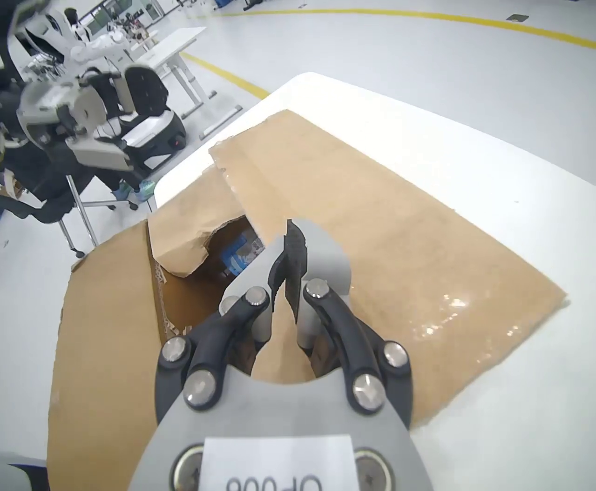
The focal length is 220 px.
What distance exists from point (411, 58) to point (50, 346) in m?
3.23

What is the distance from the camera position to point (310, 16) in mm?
2506

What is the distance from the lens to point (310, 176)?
0.631 ft

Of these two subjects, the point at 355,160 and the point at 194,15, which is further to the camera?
the point at 194,15

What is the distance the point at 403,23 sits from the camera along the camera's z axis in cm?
171.2

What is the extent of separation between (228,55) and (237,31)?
91.4 cm

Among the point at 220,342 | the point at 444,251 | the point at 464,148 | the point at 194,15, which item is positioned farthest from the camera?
the point at 194,15

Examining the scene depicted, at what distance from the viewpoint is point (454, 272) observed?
114 millimetres

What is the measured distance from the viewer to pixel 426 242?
128 millimetres

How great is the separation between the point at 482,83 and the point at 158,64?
2041 millimetres

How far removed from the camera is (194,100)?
225.1cm

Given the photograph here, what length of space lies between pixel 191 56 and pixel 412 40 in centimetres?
360.9

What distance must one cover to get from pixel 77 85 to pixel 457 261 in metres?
0.36

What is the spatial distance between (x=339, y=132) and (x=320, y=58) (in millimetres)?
2031

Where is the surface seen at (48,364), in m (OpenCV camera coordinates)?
(-1.578, 0.831, 1.364)

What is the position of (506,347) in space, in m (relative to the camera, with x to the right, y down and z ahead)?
(0.100, 0.049, 0.092)

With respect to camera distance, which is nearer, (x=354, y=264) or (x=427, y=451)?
(x=354, y=264)

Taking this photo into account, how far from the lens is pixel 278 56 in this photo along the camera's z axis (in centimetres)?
225.9

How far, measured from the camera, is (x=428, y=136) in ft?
1.21

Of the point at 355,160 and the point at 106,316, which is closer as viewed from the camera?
the point at 355,160

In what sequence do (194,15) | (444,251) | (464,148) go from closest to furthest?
(444,251)
(464,148)
(194,15)

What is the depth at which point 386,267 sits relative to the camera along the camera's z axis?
128mm

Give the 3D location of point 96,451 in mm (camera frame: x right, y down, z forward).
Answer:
(-140, 157, 149)
